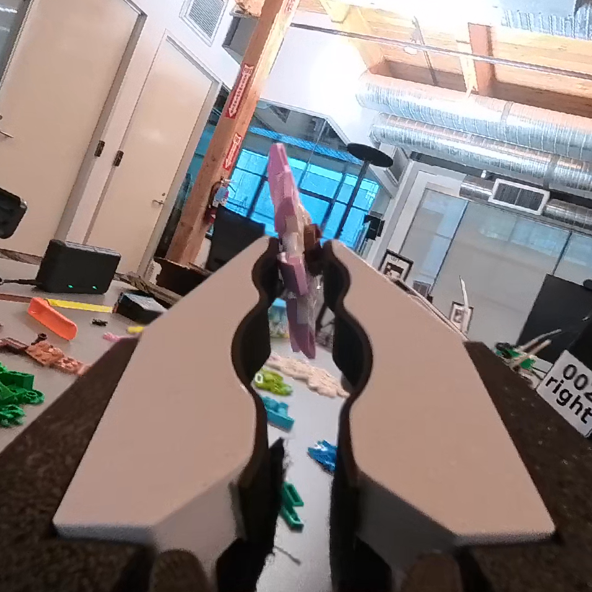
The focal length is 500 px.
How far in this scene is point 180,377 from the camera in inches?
3.41

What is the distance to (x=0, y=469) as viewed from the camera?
0.071 metres

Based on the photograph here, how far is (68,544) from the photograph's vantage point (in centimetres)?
6.3

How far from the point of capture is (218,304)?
0.105 meters

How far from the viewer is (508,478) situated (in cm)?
7.0

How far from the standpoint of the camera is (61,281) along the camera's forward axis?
0.579 metres

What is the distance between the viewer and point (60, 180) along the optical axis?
175.40 inches

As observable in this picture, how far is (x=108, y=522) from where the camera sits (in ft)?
0.211
